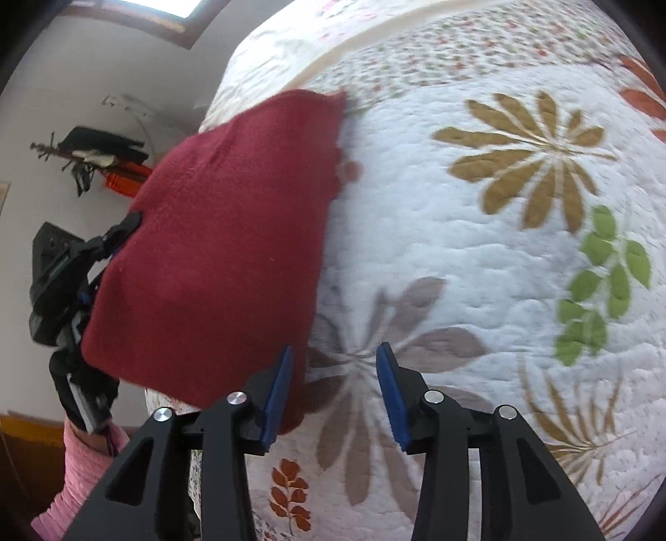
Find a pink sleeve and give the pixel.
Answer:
(83, 466)

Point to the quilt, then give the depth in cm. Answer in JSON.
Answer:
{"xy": [458, 250], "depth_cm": 14.2}

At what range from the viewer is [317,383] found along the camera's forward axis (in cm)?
18.7

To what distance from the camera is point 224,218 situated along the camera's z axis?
16.6 centimetres

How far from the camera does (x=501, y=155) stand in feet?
0.445

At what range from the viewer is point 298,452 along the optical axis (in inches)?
7.35

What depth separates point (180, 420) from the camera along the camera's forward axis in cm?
6.5

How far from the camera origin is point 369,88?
229mm

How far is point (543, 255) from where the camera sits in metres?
0.109

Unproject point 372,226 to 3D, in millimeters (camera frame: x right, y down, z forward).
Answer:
(29, -42, 184)

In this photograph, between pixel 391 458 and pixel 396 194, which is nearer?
pixel 391 458

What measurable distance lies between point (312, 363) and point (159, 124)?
8.858ft

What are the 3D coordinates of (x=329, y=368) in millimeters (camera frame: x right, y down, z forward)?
(-3, 62, 183)

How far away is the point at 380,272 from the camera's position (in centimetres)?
17.2

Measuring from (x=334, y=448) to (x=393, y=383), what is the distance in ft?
0.398

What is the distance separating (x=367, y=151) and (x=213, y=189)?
0.134m

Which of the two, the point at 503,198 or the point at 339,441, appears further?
the point at 339,441

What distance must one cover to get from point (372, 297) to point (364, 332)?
0.024m

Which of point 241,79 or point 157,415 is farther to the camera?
point 241,79
